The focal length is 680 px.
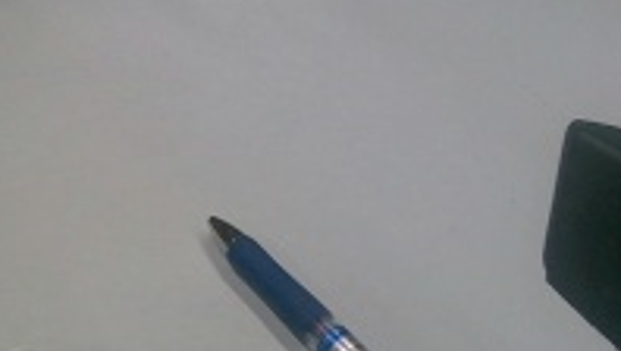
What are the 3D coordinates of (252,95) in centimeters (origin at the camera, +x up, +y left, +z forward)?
(3.6, 2.7, 31.0)

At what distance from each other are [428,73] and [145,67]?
0.446ft

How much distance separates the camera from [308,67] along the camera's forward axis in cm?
33.5

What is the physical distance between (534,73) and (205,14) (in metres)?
0.168

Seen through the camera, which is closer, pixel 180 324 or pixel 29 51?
pixel 180 324

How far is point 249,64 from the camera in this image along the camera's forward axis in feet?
1.085

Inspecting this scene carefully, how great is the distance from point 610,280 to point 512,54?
0.286 metres

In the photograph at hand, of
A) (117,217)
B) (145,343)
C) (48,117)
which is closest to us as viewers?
(145,343)

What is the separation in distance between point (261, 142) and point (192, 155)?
1.17 inches

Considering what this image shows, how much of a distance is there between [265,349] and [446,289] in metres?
0.065

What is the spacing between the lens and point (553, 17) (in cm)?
40.1

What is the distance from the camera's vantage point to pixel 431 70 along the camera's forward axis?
343 millimetres

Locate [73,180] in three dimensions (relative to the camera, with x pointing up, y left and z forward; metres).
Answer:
(-0.002, 0.090, 0.251)

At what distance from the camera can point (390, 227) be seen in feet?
0.841

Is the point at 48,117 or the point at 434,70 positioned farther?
the point at 434,70

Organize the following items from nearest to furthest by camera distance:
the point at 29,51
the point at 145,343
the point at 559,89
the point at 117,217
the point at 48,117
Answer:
1. the point at 145,343
2. the point at 117,217
3. the point at 48,117
4. the point at 29,51
5. the point at 559,89

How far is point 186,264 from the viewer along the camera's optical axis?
0.228 metres

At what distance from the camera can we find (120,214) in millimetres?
241

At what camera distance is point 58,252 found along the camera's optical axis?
223mm

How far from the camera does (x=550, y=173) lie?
291 mm

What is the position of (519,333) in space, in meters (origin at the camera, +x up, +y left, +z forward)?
(-0.047, -0.061, 0.227)

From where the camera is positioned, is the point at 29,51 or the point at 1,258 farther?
the point at 29,51

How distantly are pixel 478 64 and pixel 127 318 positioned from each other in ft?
0.730
